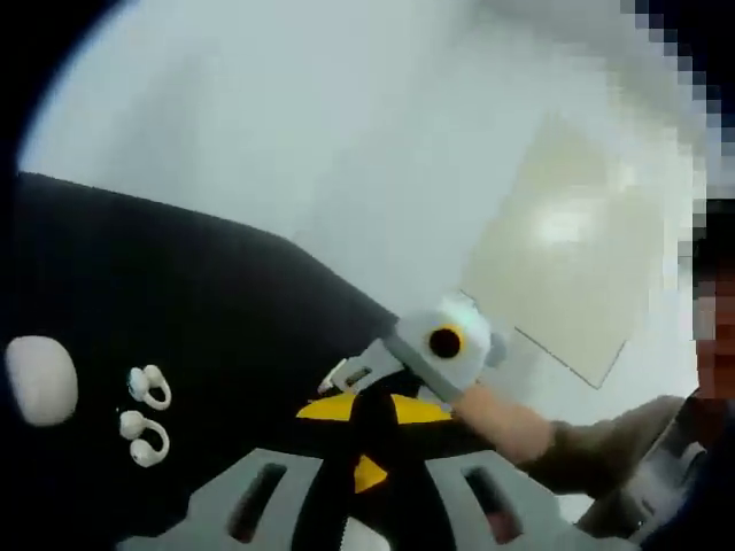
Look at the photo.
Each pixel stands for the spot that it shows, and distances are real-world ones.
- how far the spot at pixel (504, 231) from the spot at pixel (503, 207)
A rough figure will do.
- 66 millimetres
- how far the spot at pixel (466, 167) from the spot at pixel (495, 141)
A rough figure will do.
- 131 millimetres
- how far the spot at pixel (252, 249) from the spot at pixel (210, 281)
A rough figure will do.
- 216 millimetres
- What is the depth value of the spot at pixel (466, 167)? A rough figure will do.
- 580 millimetres
